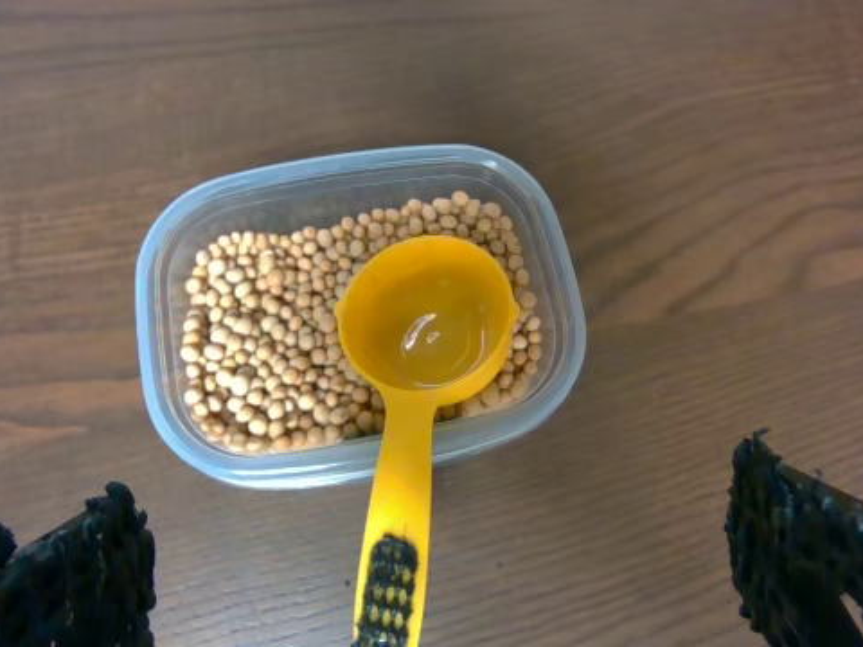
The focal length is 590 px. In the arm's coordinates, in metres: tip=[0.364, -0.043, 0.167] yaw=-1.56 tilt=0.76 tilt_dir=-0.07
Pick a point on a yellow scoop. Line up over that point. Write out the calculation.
Yellow scoop: pixel (428, 311)
Going straight down, the gripper lands at: (395, 526)
Offset right in the image ≈ 0.013 m
Offset up in the image ≈ 0.082 m
Image right, in the arm's axes = (cos(yaw), sin(yaw)) = (cos(-1.56), sin(-1.56)) = (0.011, -1.000)
Image up, in the arm's axes = (-sin(yaw), cos(yaw)) = (1.000, 0.011)
Move = offset right × image right + offset up × image up = 0.013 × (0.011, -1.000) + 0.082 × (1.000, 0.011) = (0.082, -0.012) m
Goal = tip + move = (0.364, -0.043) + (0.082, -0.012) = (0.446, -0.055) m
Distance to move = √(0.082² + (-0.012)²) = 0.083 m
Lined up already (within 0.02 m)? 0.083 ≥ 0.02, so no
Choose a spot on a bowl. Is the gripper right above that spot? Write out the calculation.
Bowl: pixel (275, 198)
Going straight down, the gripper lands at: (395, 526)
Offset right in the image ≈ -0.049 m
Offset up in the image ≈ 0.123 m
Image right, in the arm's axes = (cos(yaw), sin(yaw)) = (cos(-1.56), sin(-1.56)) = (0.011, -1.000)
Image up, in the arm's axes = (-sin(yaw), cos(yaw)) = (1.000, 0.011)
Move = offset right × image right + offset up × image up = -0.049 × (0.011, -1.000) + 0.123 × (1.000, 0.011) = (0.122, 0.050) m
Goal = tip + move = (0.364, -0.043) + (0.122, 0.050) = (0.486, 0.007) m
Distance to move = √(0.122² + 0.050²) = 0.132 m
Lined up (within 0.02 m)? 0.132 ≥ 0.02, so no
